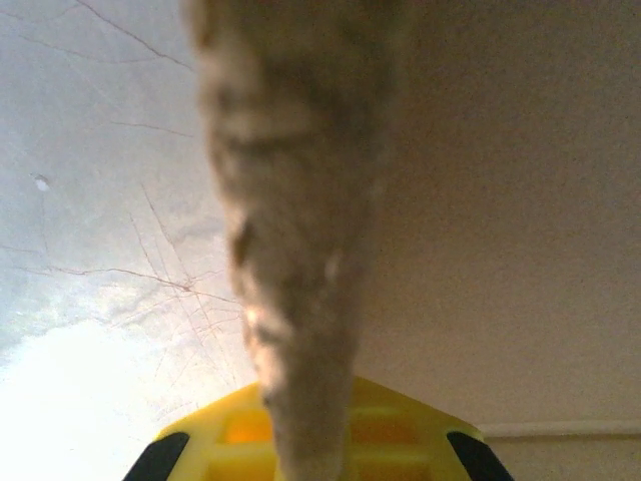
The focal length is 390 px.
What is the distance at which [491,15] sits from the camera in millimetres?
96

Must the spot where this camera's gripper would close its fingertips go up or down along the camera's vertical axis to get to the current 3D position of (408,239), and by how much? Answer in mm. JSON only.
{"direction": "up", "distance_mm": 36}

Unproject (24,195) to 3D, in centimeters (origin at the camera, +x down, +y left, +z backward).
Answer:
(-1.4, 9.1, -12.1)

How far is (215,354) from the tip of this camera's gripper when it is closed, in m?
0.064

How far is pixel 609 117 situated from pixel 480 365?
0.276 ft

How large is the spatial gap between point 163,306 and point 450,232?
9.8 centimetres

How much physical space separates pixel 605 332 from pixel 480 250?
0.175 ft

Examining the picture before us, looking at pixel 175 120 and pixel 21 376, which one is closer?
pixel 175 120

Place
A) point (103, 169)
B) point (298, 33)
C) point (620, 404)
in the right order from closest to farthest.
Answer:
point (298, 33), point (103, 169), point (620, 404)

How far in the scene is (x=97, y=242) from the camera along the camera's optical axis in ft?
0.418

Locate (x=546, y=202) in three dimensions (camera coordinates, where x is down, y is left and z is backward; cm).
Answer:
(-1.1, -6.7, -11.2)

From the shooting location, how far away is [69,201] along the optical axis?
0.399 ft

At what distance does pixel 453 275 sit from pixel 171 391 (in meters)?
0.115

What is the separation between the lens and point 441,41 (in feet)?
0.320

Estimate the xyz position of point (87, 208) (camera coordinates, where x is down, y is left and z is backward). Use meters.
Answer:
(-0.010, 0.071, -0.122)

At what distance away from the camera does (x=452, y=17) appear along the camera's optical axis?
0.096 m

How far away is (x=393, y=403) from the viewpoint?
2.86 inches

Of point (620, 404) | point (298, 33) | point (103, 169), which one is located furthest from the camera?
point (620, 404)

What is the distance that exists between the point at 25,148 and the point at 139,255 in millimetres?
45

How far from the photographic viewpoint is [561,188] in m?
0.111

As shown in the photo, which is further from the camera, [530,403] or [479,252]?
[530,403]

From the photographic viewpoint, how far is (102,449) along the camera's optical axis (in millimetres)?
171

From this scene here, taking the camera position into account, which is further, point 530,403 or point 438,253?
point 530,403

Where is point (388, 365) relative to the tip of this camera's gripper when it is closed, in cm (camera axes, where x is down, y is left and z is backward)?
(0.8, -2.5, -4.4)

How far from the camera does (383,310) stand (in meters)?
0.128

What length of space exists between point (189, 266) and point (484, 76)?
0.338 ft

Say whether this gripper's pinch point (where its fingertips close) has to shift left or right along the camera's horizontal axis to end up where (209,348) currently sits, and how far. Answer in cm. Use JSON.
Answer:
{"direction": "left", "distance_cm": 3.9}
